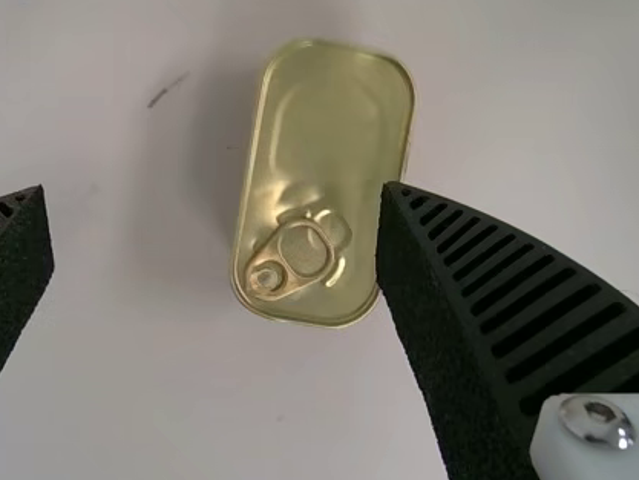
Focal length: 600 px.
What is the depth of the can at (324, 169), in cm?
21.5
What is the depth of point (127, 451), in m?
0.28
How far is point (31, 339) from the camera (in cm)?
27.0
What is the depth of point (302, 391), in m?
0.28
